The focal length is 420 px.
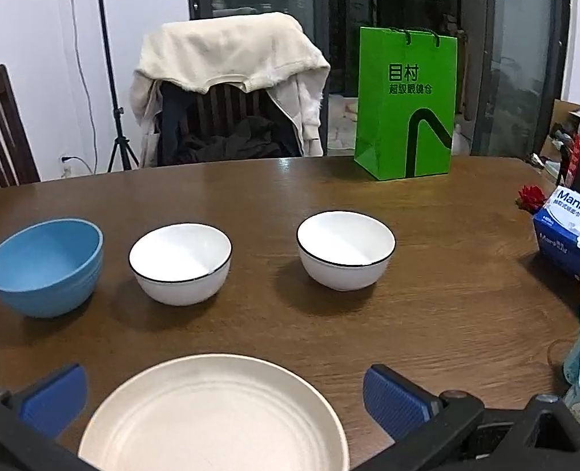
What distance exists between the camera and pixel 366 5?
3.511m

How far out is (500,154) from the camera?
269.5 centimetres

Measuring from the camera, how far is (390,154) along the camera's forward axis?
0.757 metres

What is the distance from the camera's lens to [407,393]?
10.3cm

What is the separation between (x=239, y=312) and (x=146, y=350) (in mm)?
112

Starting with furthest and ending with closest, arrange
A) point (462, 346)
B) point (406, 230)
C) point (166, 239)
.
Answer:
point (406, 230), point (166, 239), point (462, 346)

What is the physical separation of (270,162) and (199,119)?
30.05 inches

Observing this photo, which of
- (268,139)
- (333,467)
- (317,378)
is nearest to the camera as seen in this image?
(333,467)

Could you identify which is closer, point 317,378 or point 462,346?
point 317,378

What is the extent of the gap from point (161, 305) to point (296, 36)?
1.220m

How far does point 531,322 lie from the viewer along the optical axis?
1.506ft

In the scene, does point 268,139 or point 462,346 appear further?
point 268,139

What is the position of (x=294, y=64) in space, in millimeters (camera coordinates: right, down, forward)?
(31, -597, 1402)

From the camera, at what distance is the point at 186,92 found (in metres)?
1.402

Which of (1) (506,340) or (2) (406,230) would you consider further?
(2) (406,230)

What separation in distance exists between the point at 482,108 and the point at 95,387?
2.702 metres

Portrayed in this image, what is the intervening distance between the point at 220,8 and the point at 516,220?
1798 mm

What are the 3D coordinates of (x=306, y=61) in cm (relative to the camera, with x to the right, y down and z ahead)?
(7.1, -60.7, 140.5)

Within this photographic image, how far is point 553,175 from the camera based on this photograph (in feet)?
6.725

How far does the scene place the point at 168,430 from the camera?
1.029 ft

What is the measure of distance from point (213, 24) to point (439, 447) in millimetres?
1513

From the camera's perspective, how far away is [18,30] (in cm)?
115.7

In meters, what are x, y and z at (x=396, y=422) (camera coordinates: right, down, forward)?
(0.030, 0.050, 0.106)
